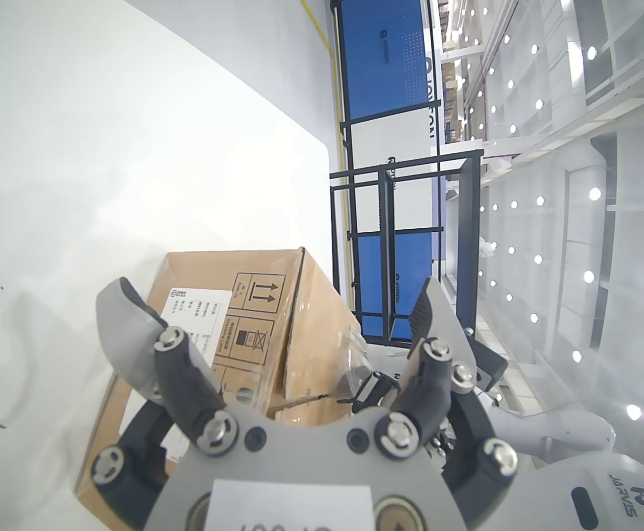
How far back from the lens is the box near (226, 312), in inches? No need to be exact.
The z-distance from the camera to the box near (226, 312) is 8 in.
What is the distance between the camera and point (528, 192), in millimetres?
The range from the camera to point (528, 192) is 4761 mm.
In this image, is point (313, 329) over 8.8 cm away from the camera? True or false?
true
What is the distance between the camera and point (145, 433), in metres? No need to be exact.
Seen from the camera, point (145, 433) lies at a depth of 0.07 m.
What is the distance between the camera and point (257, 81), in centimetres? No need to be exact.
The depth of point (257, 81) is 148 cm.
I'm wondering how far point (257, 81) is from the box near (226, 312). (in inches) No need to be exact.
The direct distance between the box near (226, 312) and point (257, 81) works out to 71 in.
